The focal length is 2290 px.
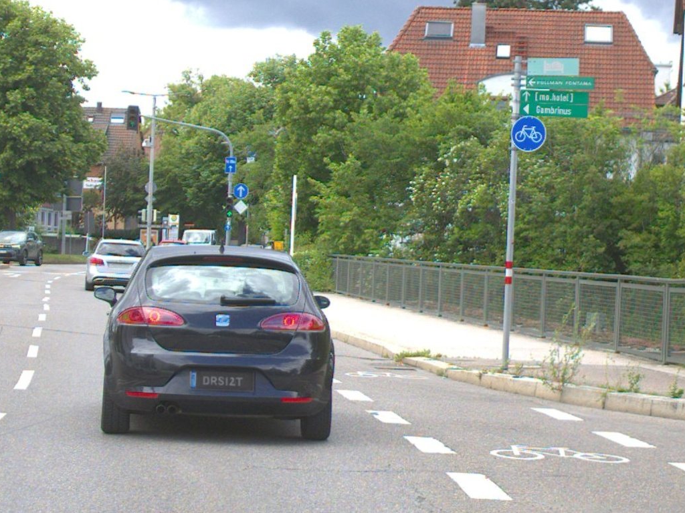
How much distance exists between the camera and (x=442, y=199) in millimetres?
62387

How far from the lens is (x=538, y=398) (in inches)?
951

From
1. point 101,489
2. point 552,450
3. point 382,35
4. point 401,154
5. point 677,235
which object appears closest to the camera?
point 101,489

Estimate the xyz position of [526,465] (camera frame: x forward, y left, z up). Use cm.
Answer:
(1606, -129, -145)

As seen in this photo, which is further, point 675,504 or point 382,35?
point 382,35

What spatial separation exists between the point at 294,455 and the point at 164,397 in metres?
1.00

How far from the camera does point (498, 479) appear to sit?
14.9 metres

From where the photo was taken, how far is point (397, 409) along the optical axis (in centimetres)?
2159

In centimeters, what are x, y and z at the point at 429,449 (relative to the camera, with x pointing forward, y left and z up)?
(1701, -65, -142)

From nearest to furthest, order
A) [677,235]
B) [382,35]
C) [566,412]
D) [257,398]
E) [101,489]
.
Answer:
[101,489]
[257,398]
[566,412]
[677,235]
[382,35]

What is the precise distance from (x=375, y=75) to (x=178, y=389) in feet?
177

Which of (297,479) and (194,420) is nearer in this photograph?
(297,479)

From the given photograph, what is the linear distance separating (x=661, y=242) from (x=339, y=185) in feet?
36.1

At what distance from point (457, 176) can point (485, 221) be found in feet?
6.99

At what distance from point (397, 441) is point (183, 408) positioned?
1.90 meters

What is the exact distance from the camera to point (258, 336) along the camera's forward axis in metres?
16.3

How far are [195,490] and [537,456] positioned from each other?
159 inches

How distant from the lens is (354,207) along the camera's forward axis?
216 feet

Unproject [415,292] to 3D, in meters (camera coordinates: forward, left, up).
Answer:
(53.28, -1.69, -0.83)

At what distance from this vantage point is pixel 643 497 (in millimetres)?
14270

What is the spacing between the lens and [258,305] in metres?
16.2

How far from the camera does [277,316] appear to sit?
16192mm

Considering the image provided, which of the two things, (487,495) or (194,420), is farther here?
(194,420)
